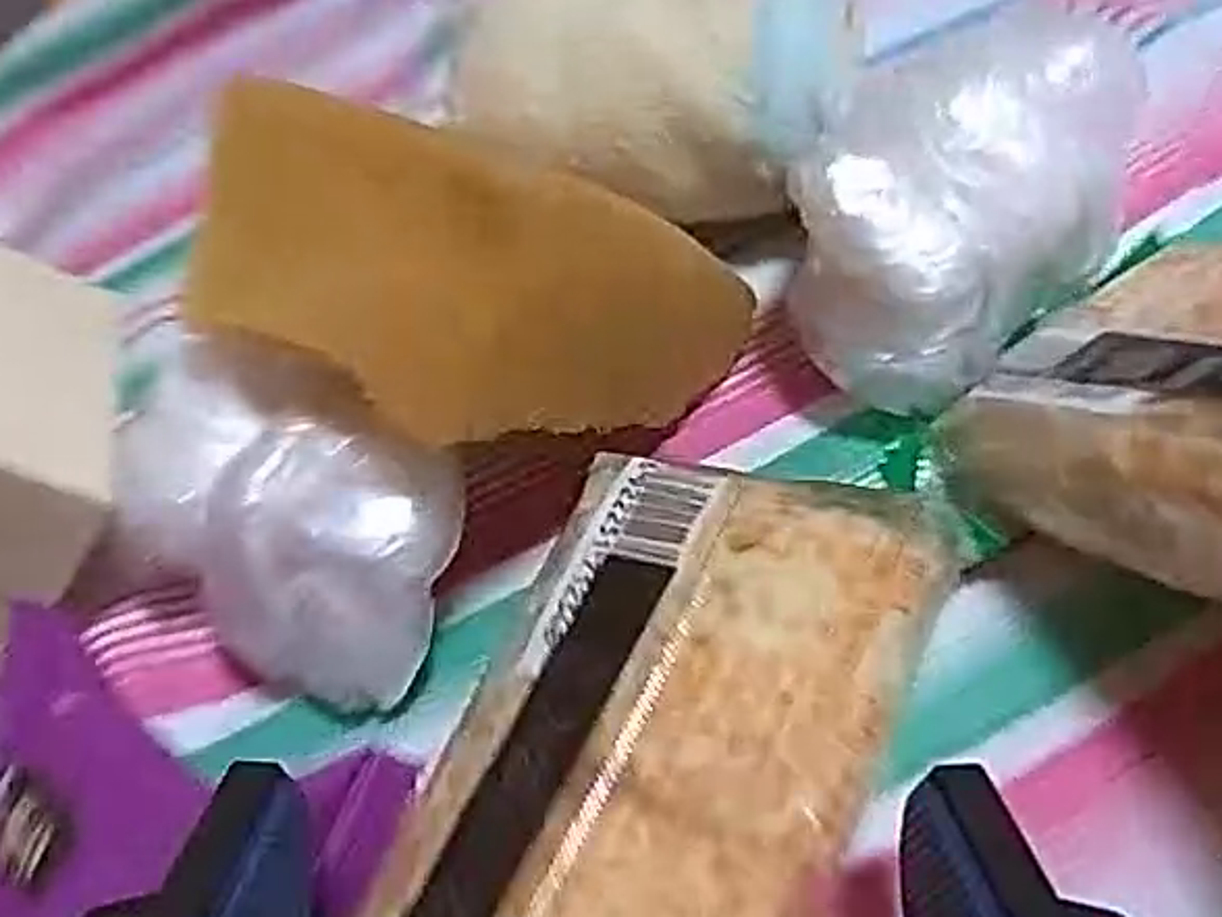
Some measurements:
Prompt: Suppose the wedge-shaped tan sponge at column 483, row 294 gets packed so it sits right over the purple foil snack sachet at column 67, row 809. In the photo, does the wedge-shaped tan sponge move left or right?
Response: left

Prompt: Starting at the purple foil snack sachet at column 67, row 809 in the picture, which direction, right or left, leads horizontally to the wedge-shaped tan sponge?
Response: right

